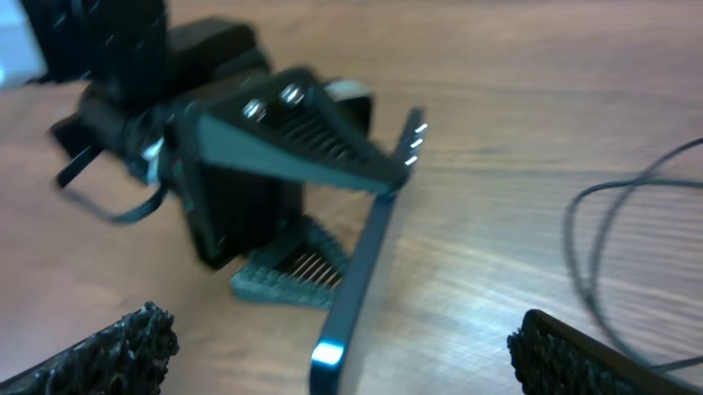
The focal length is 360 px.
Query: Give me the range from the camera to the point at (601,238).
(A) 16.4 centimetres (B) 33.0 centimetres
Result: B
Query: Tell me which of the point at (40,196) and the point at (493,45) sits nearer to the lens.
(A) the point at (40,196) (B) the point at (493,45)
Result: B
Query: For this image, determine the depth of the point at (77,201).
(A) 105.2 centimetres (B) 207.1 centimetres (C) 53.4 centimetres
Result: C
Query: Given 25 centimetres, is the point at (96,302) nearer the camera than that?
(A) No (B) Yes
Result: A
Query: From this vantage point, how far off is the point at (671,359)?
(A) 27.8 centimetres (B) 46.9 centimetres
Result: A
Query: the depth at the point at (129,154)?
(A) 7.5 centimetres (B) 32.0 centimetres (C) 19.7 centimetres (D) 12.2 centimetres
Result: C
